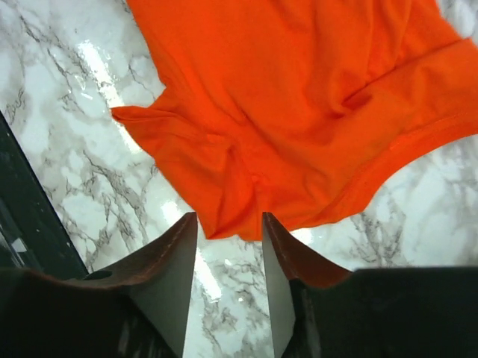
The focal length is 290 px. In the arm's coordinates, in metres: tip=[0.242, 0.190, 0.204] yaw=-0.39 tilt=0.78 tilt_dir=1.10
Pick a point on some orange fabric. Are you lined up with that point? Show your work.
Orange fabric: pixel (296, 102)
Going straight down, the gripper lands at: (224, 183)
Error right in the picture ≈ 0.081 m
Error up in the picture ≈ 0.088 m
Picture right, in the arm's axes = (cos(yaw), sin(yaw)) = (cos(-0.39), sin(-0.39)) = (0.925, -0.380)
Picture up, in the arm's axes = (-sin(yaw), cos(yaw)) = (0.380, 0.925)
Move = error right × picture right + error up × picture up = 0.081 × (0.925, -0.380) + 0.088 × (0.380, 0.925) = (0.108, 0.051) m
Goal = tip + move = (0.242, 0.190) + (0.108, 0.051) = (0.350, 0.241) m
Distance to move = √(0.108² + 0.051²) = 0.119 m
Lined up (within 0.02 m)? 0.119 ≥ 0.02, so no
